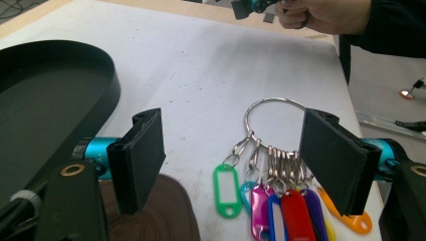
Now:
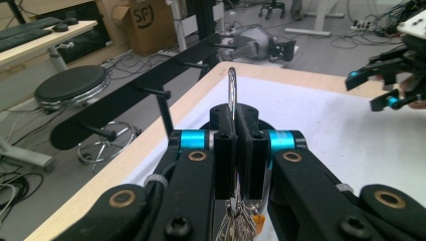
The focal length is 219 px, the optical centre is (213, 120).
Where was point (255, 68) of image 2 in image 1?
out of view
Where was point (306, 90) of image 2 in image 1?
[179, 17]
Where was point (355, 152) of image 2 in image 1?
[217, 83]
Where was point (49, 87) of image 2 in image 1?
out of view
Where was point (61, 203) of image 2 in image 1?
out of view
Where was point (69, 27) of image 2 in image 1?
out of view
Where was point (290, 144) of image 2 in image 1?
moved
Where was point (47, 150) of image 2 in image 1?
out of view
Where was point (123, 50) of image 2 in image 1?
out of view
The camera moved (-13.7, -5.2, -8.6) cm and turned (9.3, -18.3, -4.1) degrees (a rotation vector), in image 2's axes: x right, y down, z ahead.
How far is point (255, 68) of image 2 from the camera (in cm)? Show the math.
In image 1: out of view, so can't triangulate
Depth by eye ≈ 65.8 cm
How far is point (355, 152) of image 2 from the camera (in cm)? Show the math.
In image 1: (217, 83)
Lens distortion: small
Corrected for the turn = (217, 83) rotated by (-9.3, 18.3, 4.1) degrees = (291, 121)
Shift in x = 291 − 355 = -64 px
Pixels from centre = 291 − 213 = 78 px
Depth = (focal length × move right − pixels from centre × move ahead) ÷ shift = (219 × (-13.7) − 78 × (-8.6)) ÷ (-64) = (-3000.3 − (-670.8)) ÷ (-64) = -2329.5 ÷ (-64) = 36.4 cm
